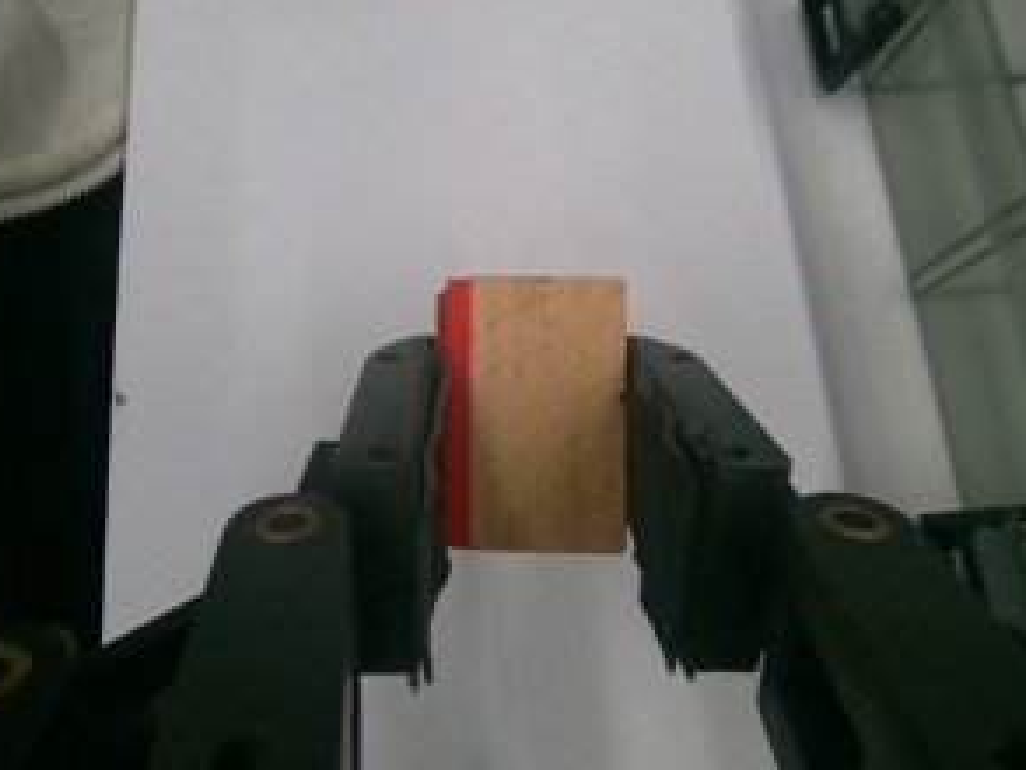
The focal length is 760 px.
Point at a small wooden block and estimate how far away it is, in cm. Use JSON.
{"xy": [530, 414], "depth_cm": 8.2}
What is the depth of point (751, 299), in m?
0.158
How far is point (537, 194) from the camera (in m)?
0.165
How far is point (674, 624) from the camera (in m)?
0.076
